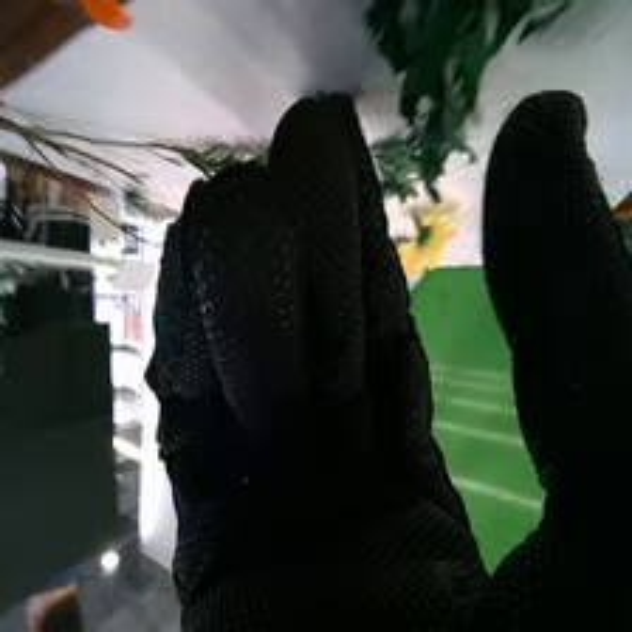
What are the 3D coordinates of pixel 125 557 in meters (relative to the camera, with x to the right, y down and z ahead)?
(-2.084, 1.476, 3.402)

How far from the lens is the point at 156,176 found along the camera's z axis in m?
0.19

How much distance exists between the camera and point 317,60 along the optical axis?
0.10m

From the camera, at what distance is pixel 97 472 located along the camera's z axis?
835mm

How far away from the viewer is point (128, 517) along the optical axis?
12.418 feet

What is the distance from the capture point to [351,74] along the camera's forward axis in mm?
100

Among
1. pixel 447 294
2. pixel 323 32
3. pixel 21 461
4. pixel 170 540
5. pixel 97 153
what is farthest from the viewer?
pixel 170 540

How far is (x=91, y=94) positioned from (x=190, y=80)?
4.5cm

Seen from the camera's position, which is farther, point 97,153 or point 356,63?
point 97,153

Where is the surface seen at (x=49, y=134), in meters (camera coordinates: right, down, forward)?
(-0.128, -0.048, 0.150)

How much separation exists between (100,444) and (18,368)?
21.6 cm

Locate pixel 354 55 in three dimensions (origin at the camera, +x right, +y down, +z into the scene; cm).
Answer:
(1.0, -4.3, 9.3)

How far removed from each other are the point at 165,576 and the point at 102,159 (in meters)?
3.75

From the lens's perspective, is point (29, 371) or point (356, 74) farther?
point (29, 371)

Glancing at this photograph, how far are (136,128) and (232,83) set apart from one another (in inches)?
2.41

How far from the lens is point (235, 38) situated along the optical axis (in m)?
0.09

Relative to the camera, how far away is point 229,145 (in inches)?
5.86

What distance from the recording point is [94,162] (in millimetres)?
177

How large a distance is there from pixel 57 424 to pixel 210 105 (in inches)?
34.19

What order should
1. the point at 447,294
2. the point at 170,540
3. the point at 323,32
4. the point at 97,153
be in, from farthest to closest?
the point at 170,540 > the point at 447,294 > the point at 97,153 > the point at 323,32

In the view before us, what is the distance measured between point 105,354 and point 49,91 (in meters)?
0.87

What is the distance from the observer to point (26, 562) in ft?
2.29

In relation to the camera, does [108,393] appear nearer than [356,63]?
No
